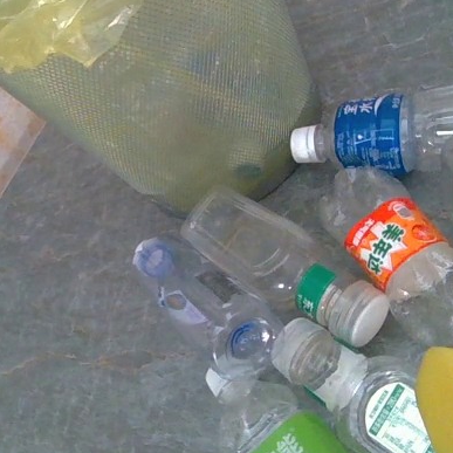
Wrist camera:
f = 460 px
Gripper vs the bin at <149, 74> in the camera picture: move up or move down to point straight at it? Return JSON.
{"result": "up"}
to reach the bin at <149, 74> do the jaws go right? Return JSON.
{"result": false}
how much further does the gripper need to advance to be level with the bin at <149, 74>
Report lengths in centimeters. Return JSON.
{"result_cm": 23}
